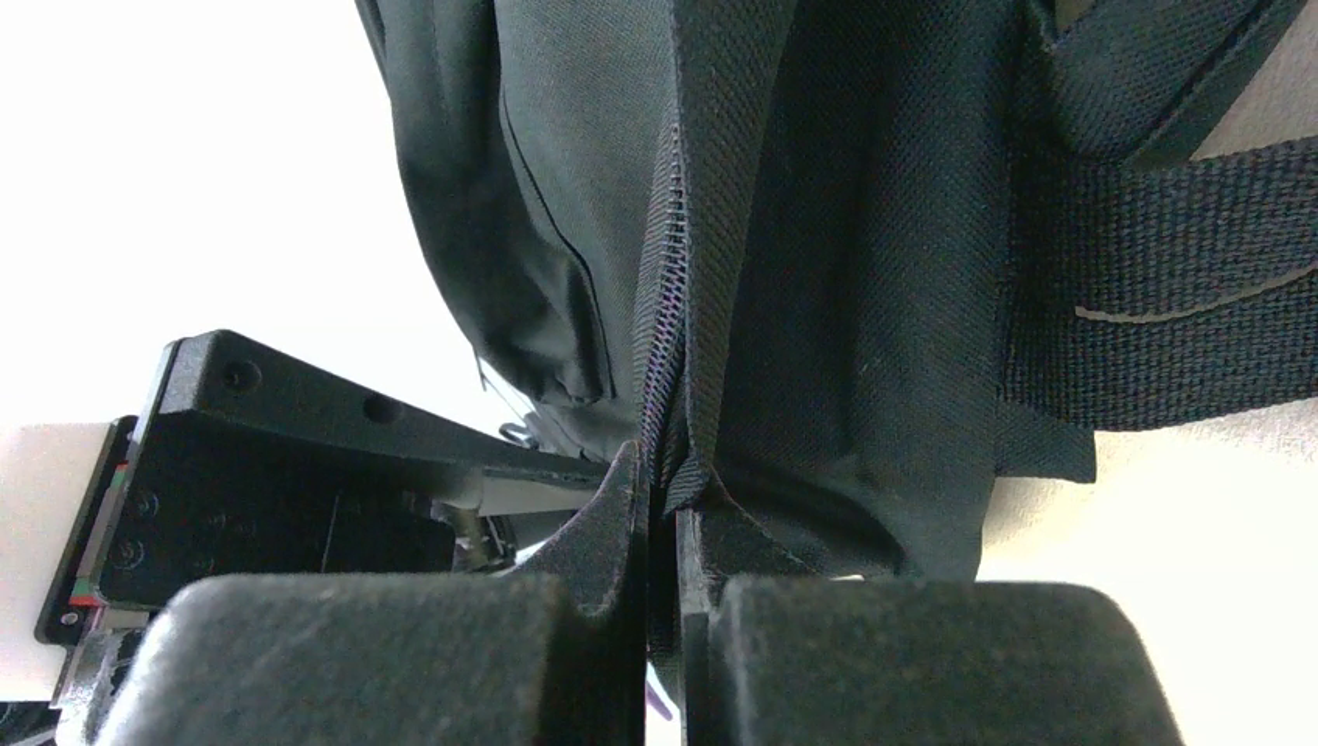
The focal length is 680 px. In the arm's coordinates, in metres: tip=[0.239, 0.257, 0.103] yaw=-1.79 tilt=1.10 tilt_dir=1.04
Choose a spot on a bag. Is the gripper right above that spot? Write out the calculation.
Bag: pixel (844, 241)
Going straight down, the gripper lands at: (744, 424)
Offset right in the image ≈ 0.002 m
Offset up in the image ≈ 0.041 m
Image right, in the arm's axes = (cos(yaw), sin(yaw)) = (cos(-1.79), sin(-1.79)) = (-0.217, -0.976)
Image up, in the arm's axes = (-sin(yaw), cos(yaw)) = (0.976, -0.217)
Move = offset right × image right + offset up × image up = 0.002 × (-0.217, -0.976) + 0.041 × (0.976, -0.217) = (0.040, -0.011) m
New position = tip + move = (0.239, 0.257) + (0.040, -0.011) = (0.279, 0.246) m
Distance to move = √(0.040² + (-0.011)²) = 0.041 m
Lined up (within 0.02 m)? 0.041 ≥ 0.02, so no
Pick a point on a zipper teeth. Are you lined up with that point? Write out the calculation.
Zipper teeth: pixel (661, 392)
Going straight down, the gripper lands at: (744, 424)
Offset right in the image ≈ 0.019 m (measured in the arm's xy plane; from this camera angle, the point appears left of the landing spot)
Offset up in the image ≈ 0.033 m
Image right, in the arm's axes = (cos(yaw), sin(yaw)) = (cos(-1.79), sin(-1.79)) = (-0.217, -0.976)
Image up, in the arm's axes = (-sin(yaw), cos(yaw)) = (0.976, -0.217)
Move = offset right × image right + offset up × image up = 0.019 × (-0.217, -0.976) + 0.033 × (0.976, -0.217) = (0.028, -0.026) m
New position = tip + move = (0.239, 0.257) + (0.028, -0.026) = (0.267, 0.231) m
Distance to move = √(0.028² + (-0.026)²) = 0.038 m
Lined up (within 0.02 m)? 0.038 ≥ 0.02, so no
